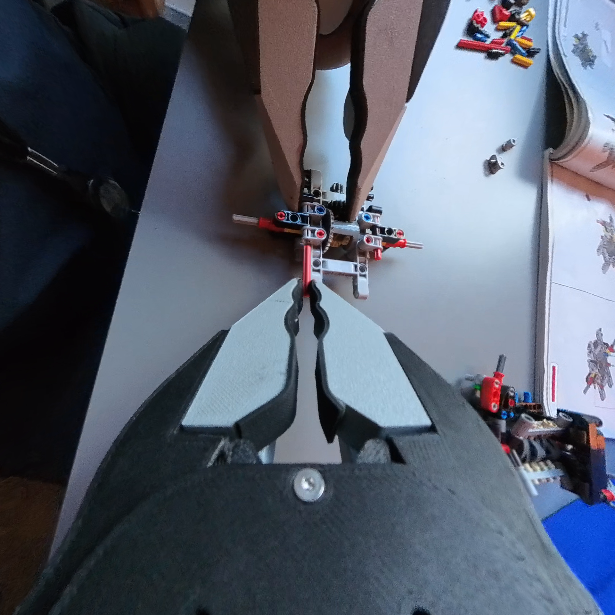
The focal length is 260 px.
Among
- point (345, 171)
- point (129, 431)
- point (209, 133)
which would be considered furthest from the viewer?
point (345, 171)

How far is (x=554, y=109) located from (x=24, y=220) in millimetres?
468

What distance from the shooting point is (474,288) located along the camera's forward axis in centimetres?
22.1

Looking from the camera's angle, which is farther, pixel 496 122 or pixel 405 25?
pixel 496 122

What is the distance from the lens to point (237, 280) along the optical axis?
167 mm

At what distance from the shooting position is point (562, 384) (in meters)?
0.23

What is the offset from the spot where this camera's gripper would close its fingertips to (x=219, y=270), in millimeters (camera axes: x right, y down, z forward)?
(-56, -10, 12)

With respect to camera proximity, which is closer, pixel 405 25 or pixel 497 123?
pixel 405 25

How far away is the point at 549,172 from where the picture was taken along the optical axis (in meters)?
0.25

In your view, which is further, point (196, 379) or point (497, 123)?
point (497, 123)

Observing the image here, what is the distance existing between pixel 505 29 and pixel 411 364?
38.9cm

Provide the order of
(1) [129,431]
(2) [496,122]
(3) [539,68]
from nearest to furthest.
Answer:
(1) [129,431]
(2) [496,122]
(3) [539,68]

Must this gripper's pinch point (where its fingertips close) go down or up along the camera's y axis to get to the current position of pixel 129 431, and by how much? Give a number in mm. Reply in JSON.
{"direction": "down", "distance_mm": 44}

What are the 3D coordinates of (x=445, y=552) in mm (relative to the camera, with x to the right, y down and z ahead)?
(22, 40, 42)

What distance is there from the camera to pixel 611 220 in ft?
0.89

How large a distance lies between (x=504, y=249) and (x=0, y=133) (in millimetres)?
350

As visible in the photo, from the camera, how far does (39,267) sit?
160 mm

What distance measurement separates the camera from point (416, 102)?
22.3 cm

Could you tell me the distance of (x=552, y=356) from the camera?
0.23 metres

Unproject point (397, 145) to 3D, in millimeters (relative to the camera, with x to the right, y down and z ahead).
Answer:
(74, -134, 213)

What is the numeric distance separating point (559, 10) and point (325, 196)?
38.5 cm

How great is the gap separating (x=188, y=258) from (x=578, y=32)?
0.49 meters

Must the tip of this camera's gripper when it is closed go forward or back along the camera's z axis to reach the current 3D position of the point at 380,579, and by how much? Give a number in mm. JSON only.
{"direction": "back", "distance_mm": 114}

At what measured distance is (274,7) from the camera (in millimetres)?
106

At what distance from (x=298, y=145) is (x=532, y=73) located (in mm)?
319

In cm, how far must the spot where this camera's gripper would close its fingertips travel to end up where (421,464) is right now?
11.1

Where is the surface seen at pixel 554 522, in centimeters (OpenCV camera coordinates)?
(20.1, 17.5, 21.0)
